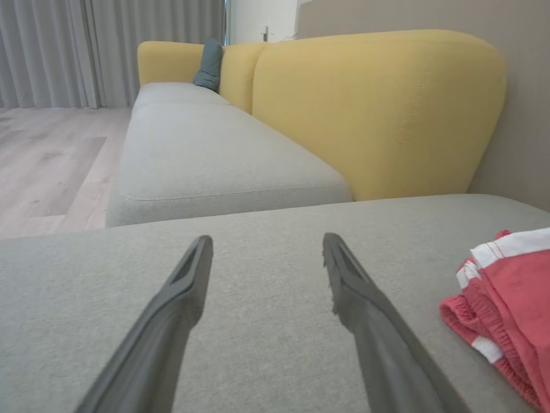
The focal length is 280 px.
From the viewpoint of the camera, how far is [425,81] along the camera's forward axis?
58.6cm

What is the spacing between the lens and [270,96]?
1305mm

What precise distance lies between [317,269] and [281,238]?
7.3 centimetres

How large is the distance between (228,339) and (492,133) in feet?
2.75

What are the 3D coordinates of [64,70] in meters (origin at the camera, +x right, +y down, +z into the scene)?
(-2.230, -1.448, 2.869)

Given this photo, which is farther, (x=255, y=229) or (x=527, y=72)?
(x=527, y=72)

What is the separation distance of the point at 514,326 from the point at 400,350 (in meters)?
0.20

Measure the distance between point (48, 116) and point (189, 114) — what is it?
2.41m

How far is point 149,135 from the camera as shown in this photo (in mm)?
841

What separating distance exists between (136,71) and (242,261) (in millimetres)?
3623

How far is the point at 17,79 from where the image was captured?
2774 millimetres

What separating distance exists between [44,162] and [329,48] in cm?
164.3

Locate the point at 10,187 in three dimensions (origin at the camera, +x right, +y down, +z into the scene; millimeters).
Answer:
(-1229, -89, 1223)

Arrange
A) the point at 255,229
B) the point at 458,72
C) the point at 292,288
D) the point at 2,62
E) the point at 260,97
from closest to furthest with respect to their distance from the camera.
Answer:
the point at 292,288 < the point at 255,229 < the point at 458,72 < the point at 260,97 < the point at 2,62

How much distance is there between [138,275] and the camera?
0.911ft

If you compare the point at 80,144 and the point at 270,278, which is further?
the point at 80,144

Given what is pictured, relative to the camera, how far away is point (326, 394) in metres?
0.19

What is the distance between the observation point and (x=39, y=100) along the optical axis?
114.66 inches

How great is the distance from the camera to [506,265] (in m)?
0.21

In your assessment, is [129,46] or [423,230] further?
[129,46]

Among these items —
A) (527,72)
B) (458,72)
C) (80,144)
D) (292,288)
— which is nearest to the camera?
(292,288)

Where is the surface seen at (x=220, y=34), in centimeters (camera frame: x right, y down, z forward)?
(-64.4, -202.6, 331.7)

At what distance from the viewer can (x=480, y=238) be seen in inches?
15.55
